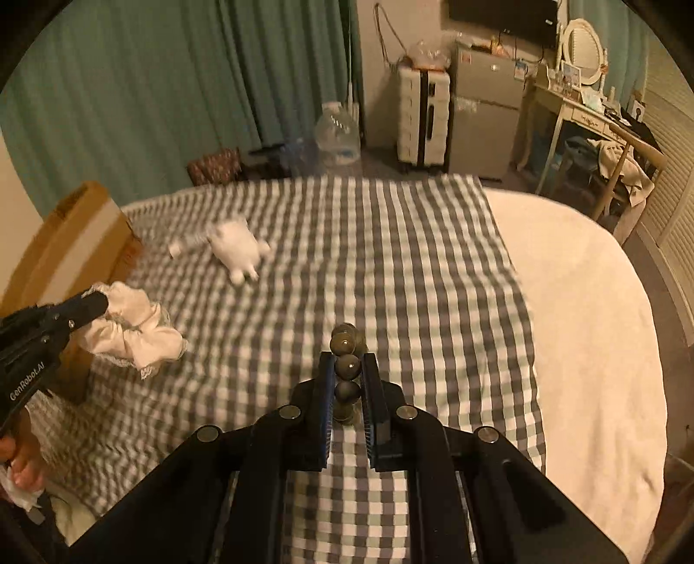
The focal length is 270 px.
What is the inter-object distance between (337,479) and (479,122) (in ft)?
5.014

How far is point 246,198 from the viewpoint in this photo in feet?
1.109

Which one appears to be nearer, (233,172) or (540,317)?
(540,317)

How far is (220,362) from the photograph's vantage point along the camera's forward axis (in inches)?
8.26

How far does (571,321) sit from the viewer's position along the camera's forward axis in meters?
0.194

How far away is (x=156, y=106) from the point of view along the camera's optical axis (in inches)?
32.85

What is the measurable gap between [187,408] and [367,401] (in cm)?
18.9

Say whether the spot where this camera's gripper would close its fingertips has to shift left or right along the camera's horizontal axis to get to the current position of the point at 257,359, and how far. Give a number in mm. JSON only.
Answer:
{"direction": "left", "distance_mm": 75}

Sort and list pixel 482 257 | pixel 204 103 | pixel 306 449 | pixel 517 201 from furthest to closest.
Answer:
pixel 204 103 > pixel 517 201 > pixel 482 257 > pixel 306 449

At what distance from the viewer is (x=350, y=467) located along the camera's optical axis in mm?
156

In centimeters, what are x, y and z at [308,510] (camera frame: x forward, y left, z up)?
(13.8, 2.6, -15.2)

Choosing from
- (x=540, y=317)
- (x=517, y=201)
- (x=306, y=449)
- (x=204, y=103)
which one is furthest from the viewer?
(x=204, y=103)

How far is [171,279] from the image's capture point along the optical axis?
0.903 ft

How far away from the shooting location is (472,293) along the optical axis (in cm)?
22.0

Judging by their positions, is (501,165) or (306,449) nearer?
(306,449)

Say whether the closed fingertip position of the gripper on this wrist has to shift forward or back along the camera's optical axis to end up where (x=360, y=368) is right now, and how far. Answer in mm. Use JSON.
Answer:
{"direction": "back", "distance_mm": 19}

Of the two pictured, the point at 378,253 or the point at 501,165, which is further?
the point at 501,165

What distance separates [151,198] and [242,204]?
106.0 centimetres

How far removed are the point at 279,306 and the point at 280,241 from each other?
0.278 feet

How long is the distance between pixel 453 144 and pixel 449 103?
236mm

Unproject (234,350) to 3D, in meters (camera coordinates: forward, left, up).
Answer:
(0.215, 0.098, -0.051)

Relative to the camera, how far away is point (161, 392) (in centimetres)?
19.6

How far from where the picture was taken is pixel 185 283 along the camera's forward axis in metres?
0.269

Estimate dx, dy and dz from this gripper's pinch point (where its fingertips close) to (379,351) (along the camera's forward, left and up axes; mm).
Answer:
(79, -25, -11)

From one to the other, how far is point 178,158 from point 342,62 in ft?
3.766

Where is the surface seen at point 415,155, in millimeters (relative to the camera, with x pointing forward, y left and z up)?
(1314, -380, 750)

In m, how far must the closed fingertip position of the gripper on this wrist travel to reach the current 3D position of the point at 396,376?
0.079
